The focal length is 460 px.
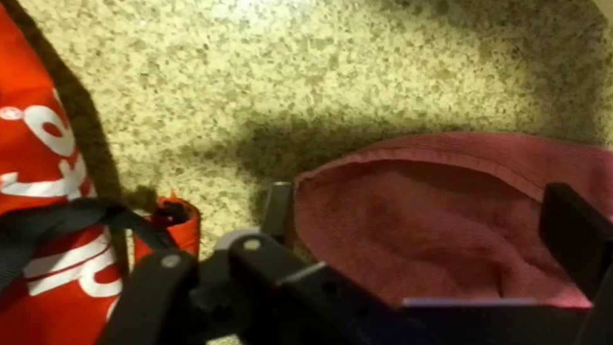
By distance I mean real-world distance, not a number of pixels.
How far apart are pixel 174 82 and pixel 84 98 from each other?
0.056 m

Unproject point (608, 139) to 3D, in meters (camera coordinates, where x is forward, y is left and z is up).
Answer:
(0.312, -0.214, 0.024)

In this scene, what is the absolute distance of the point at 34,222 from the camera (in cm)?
21.0

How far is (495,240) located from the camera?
317 mm

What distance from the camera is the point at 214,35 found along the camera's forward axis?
281 millimetres

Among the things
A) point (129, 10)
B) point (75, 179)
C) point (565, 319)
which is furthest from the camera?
point (129, 10)

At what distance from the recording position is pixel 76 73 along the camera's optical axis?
28.5 cm

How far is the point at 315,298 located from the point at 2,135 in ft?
0.598

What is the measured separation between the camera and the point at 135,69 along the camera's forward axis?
0.286m

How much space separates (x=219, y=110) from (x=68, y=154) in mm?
90

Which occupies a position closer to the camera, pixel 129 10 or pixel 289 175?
pixel 129 10

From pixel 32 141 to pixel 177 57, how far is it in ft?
0.325

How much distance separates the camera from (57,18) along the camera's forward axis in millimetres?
275

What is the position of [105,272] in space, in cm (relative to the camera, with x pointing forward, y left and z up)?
(28.6, 12.0, -6.0)

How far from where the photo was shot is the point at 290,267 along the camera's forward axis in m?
0.105

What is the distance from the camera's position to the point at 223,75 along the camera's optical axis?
28.9 centimetres

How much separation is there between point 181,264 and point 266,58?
0.201 metres

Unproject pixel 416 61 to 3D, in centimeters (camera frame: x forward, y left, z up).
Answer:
(29.0, -7.1, 7.2)

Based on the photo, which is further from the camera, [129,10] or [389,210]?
[389,210]

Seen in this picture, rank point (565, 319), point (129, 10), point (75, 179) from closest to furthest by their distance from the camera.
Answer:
1. point (565, 319)
2. point (75, 179)
3. point (129, 10)

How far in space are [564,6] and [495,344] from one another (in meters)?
0.275

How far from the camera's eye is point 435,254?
327 millimetres
